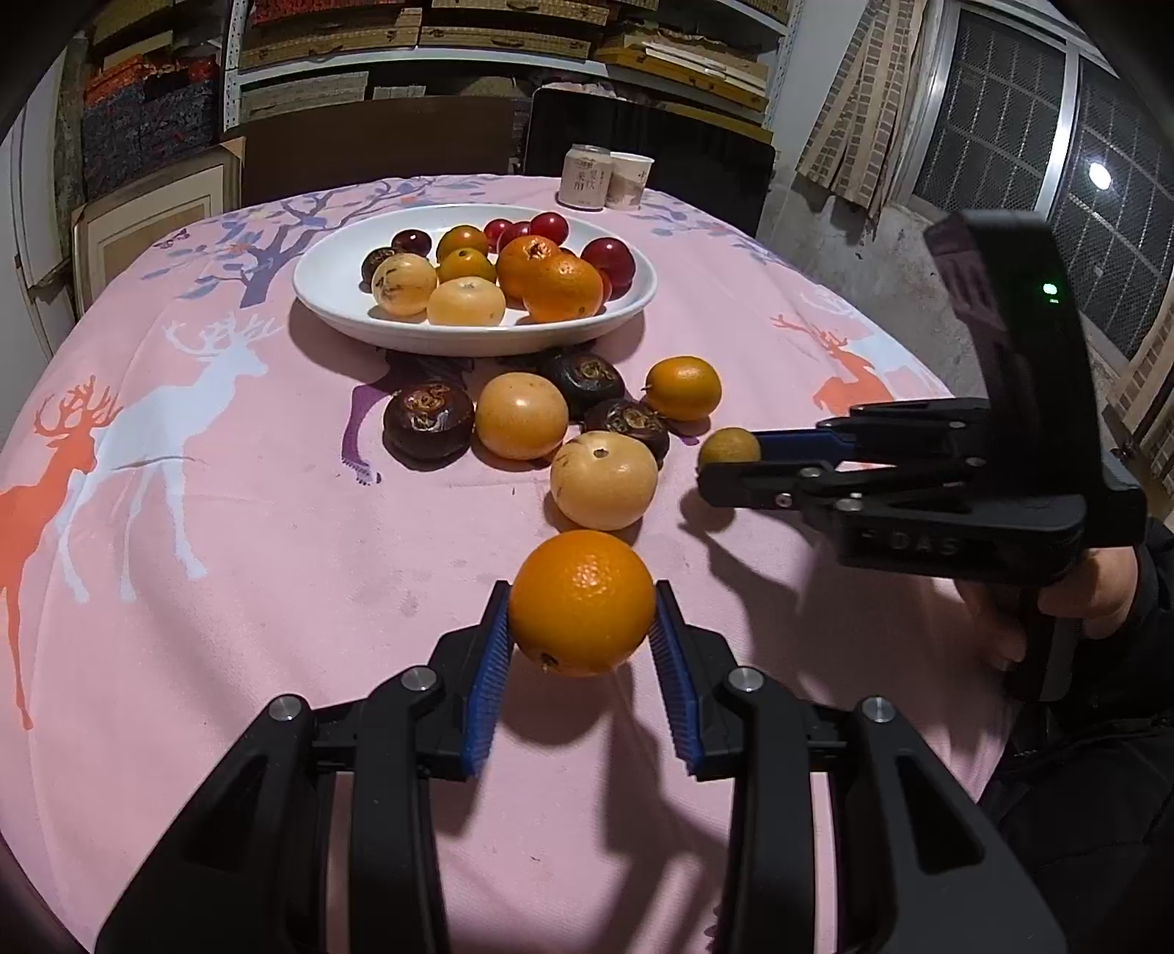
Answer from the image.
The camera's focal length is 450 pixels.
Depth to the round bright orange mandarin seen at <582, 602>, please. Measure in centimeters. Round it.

Roughly 10 cm.

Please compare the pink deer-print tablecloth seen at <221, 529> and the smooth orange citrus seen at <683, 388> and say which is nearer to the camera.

The pink deer-print tablecloth.

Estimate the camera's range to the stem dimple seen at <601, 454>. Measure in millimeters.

Roughly 171 mm.

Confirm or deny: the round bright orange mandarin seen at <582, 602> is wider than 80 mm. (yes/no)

No.

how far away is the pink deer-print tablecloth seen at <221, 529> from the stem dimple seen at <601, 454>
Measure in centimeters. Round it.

Roughly 15 cm.

